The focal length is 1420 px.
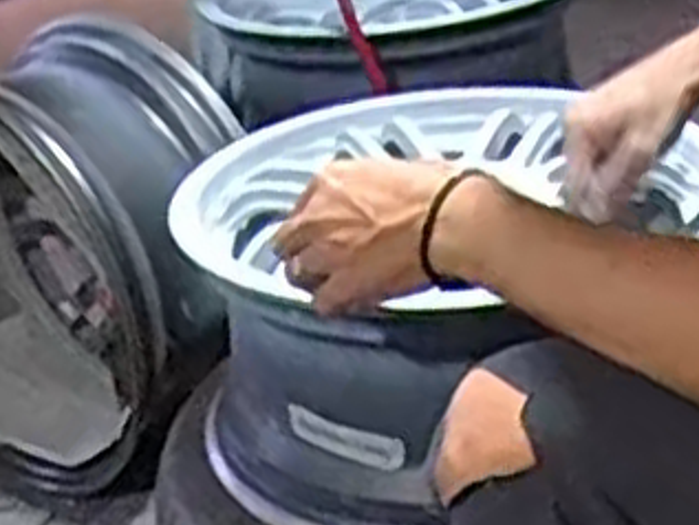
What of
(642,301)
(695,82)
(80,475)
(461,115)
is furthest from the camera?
(80,475)

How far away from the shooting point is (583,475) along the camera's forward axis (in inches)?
25.53

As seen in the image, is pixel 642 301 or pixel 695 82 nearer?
pixel 642 301

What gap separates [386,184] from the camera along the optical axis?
2.557ft

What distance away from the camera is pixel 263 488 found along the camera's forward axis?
1.023m

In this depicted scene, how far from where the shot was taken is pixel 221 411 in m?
1.078

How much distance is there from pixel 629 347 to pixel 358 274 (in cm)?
17.6

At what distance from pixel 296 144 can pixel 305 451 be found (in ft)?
0.866

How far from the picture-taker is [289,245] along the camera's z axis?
2.682ft

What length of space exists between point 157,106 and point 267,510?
0.422m

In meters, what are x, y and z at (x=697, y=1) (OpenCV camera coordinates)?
(0.610, -0.458, 2.441)

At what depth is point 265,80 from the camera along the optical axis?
139.9 cm

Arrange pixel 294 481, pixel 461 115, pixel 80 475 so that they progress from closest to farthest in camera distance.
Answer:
1. pixel 294 481
2. pixel 461 115
3. pixel 80 475

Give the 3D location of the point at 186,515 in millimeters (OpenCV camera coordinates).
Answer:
(-118, 183, 1038)

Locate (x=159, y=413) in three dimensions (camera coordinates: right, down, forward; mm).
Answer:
(-176, 140, 1333)

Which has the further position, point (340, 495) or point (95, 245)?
point (95, 245)

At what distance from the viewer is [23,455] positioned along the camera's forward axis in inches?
54.99

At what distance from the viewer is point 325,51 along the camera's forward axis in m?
1.327

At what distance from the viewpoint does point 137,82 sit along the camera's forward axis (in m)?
1.276

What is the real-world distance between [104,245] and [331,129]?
0.723 ft

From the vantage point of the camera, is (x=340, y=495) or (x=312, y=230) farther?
(x=340, y=495)

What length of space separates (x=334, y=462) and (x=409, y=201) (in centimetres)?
28.2

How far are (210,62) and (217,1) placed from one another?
0.793 feet
